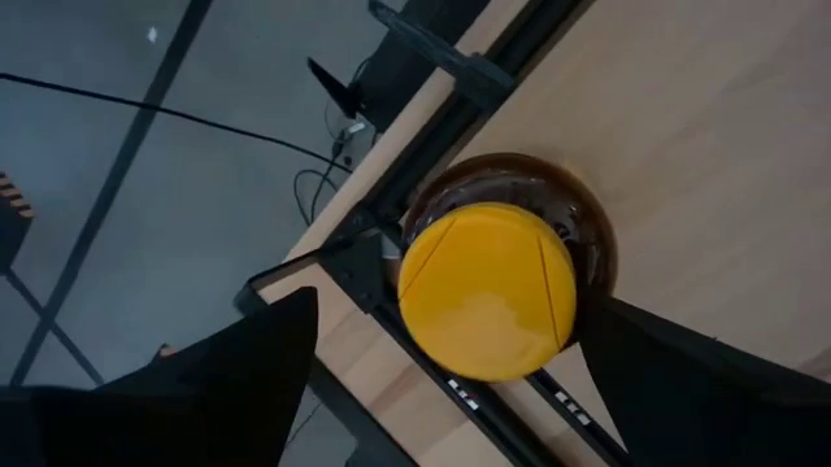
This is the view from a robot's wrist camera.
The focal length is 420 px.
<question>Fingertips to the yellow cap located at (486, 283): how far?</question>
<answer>1.1 centimeters</answer>
